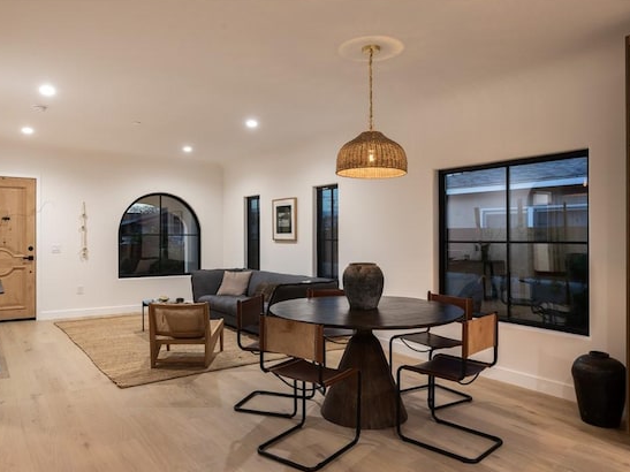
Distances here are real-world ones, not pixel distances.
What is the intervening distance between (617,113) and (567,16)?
879 mm

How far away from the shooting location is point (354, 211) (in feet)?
18.4

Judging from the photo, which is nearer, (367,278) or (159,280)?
(367,278)

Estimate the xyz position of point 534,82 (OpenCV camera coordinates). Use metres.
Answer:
(1.75, -1.23, 3.86)

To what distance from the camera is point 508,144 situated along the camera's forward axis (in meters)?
4.05

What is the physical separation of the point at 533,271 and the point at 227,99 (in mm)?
3139

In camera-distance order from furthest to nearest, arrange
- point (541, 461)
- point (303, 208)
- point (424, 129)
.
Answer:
point (303, 208)
point (424, 129)
point (541, 461)

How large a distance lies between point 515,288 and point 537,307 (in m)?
0.24

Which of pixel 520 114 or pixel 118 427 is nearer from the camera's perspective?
pixel 118 427

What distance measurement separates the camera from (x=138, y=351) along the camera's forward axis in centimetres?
488

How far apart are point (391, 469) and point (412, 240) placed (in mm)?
2677

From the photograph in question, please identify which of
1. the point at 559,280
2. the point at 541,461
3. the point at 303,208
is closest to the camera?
the point at 541,461

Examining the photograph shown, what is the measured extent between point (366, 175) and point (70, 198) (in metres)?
5.35

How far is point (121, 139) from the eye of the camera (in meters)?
6.39

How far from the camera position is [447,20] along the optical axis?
2918mm

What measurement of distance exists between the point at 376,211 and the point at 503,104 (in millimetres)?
1740

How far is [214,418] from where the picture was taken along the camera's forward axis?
3176mm

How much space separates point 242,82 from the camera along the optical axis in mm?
4013

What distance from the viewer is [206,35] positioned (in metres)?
3.08

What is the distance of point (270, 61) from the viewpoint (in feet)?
11.6

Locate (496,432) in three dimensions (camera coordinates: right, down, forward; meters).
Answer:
(1.14, 1.23, 3.01)

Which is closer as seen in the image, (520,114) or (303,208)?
(520,114)

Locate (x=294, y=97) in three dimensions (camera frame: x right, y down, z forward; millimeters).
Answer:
(-197, -1307, 4471)
